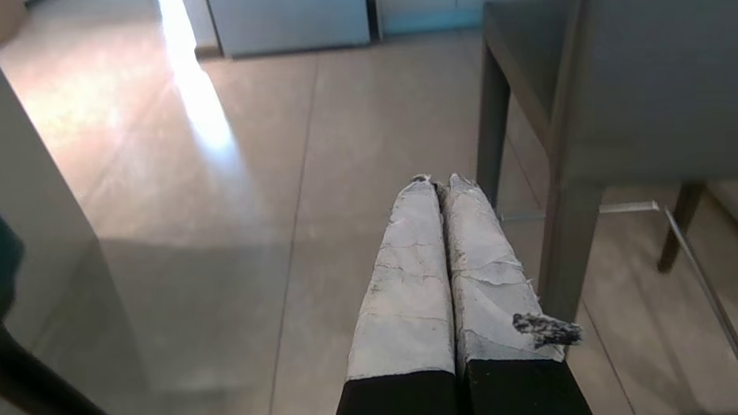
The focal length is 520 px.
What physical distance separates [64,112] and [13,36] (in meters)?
1.208

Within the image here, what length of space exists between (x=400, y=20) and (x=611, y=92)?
202.8cm

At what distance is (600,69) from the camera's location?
0.385 meters

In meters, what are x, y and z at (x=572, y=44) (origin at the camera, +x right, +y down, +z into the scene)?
(0.153, -0.122, 0.382)

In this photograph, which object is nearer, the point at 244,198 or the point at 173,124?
the point at 244,198

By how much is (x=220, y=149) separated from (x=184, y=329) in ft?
2.428

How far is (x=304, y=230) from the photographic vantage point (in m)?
1.315

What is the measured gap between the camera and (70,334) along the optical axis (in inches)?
43.94

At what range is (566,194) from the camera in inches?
18.26

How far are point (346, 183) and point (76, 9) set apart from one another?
2.598 meters

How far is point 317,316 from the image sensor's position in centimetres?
109.0

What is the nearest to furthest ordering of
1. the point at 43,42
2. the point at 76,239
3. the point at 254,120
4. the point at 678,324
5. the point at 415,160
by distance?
1. the point at 678,324
2. the point at 76,239
3. the point at 415,160
4. the point at 254,120
5. the point at 43,42

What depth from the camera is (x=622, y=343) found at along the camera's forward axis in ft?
3.117

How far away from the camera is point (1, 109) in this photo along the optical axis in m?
1.081

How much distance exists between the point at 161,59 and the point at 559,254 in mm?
2268

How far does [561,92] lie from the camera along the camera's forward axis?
0.421 meters

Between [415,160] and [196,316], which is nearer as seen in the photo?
[196,316]

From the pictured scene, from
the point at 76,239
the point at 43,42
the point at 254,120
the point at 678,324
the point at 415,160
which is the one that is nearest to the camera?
the point at 678,324

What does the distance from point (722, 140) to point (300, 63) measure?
193.1cm

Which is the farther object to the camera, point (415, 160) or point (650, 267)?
point (415, 160)

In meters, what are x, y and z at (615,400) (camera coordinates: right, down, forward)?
(0.428, 0.335, 0.863)

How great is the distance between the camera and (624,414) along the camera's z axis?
0.840 m

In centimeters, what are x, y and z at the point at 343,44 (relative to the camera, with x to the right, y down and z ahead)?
(-10.3, -70.3, 225.2)
